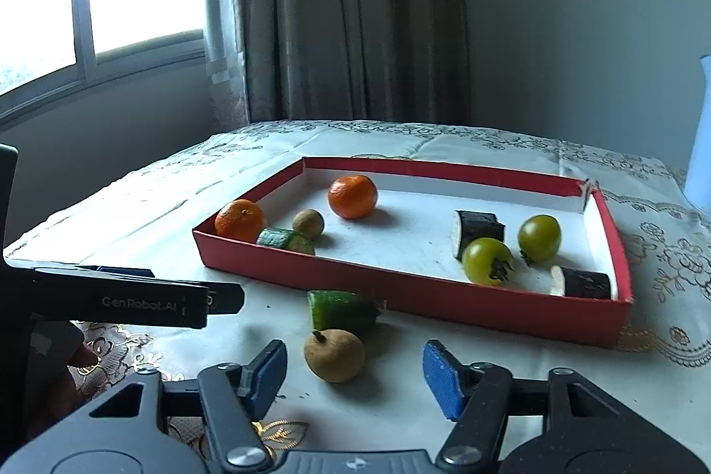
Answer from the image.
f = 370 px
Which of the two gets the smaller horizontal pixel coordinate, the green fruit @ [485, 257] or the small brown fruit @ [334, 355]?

The small brown fruit.

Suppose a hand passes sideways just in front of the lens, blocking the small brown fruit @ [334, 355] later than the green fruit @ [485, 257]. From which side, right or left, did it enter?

Right.

